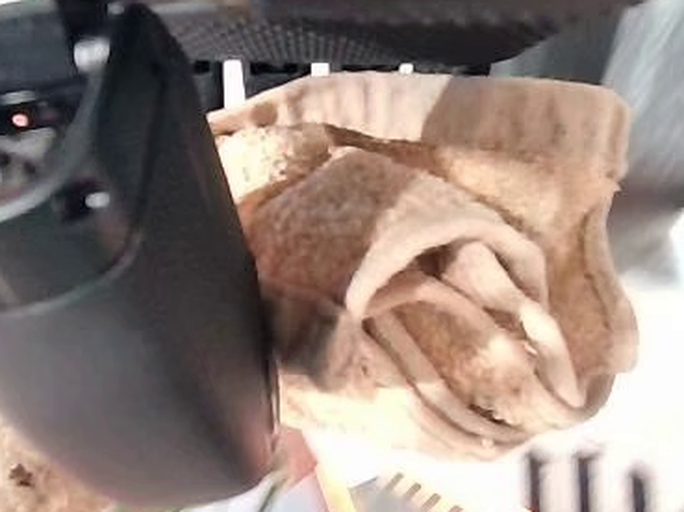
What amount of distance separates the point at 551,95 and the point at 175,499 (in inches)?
3.74

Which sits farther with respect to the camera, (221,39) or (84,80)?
(221,39)

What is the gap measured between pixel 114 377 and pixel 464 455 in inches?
2.77

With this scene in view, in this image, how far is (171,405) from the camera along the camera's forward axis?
7.7 centimetres

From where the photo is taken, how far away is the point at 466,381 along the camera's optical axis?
98 millimetres

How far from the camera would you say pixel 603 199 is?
0.338 ft

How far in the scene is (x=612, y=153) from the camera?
0.329 feet

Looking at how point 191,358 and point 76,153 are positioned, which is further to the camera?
point 191,358

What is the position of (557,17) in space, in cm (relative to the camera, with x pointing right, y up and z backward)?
(2.3, 2.6, -6.0)

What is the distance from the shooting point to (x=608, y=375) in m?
0.12

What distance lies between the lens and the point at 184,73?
0.06 meters

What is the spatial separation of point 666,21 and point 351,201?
612 mm

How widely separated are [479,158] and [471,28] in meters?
0.03

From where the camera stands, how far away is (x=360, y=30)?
0.244ft

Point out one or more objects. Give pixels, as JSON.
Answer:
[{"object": "bunched folds", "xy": [438, 277]}]

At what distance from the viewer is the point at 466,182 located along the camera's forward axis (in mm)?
98

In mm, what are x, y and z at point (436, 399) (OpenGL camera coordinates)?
(16, -24, -98)
